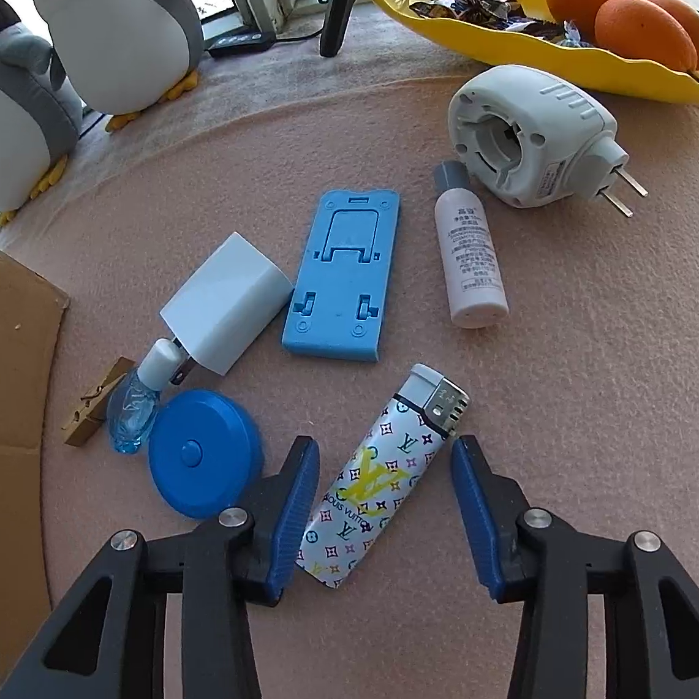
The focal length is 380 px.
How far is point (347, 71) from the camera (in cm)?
20.3
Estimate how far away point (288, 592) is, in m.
0.116
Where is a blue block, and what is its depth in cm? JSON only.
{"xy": [336, 308], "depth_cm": 13.8}
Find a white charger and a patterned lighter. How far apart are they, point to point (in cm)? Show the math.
White charger: at (530, 134), depth ≈ 10.8 cm
Patterned lighter: at (421, 416), depth ≈ 12.0 cm
Difference in the image plane ≈ 10.2 cm
Depth difference = 12.0 - 10.8 = 1.2 cm
Distance = sqrt(difference in the image plane^2 + depth difference^2) = sqrt(10.2^2 + 1.2^2) = 10.3 cm
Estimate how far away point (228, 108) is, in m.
0.209
